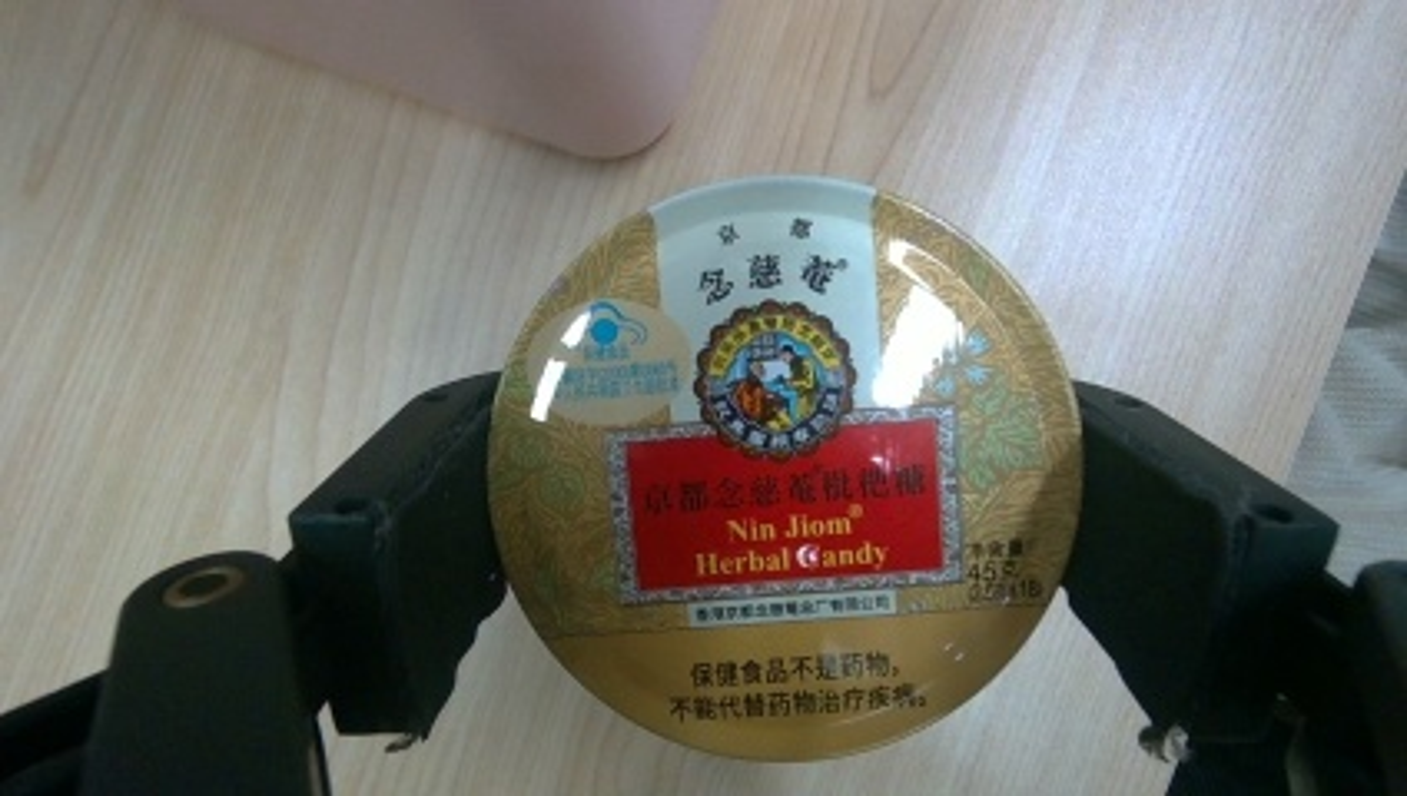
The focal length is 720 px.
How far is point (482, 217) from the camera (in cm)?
19.5
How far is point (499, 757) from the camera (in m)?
0.194
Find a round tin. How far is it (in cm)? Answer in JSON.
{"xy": [784, 446], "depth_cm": 8.2}
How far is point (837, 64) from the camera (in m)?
0.185
